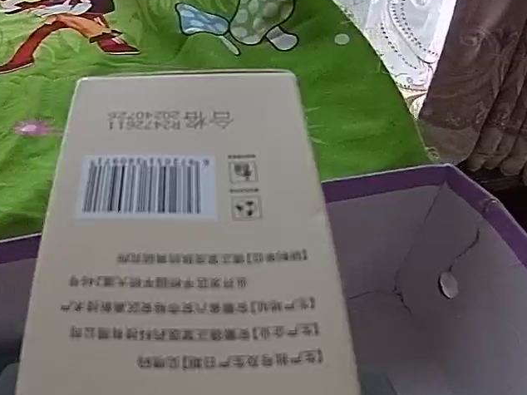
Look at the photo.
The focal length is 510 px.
(1) Viewed in portrait after a clockwise quarter-turn, does the barcode lie toward the bottom or top?
Solution: Top
(2) To slide the barcode away from the centre of the photo, which side of it should you push on, left or right?
Solution: Right
